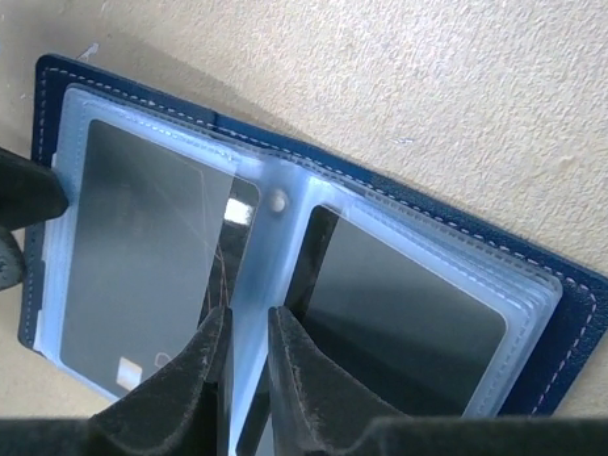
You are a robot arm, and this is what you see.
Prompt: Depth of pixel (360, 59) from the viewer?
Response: I'd say 0.134 meters.

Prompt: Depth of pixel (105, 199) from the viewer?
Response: I'd say 0.160 meters.

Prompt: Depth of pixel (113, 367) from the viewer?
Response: I'd say 0.176 meters.

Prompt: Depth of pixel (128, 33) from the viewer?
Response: I'd say 0.169 meters.

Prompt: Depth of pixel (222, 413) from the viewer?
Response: I'd say 0.103 meters.

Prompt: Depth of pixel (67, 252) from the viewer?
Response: I'd say 0.172 meters.

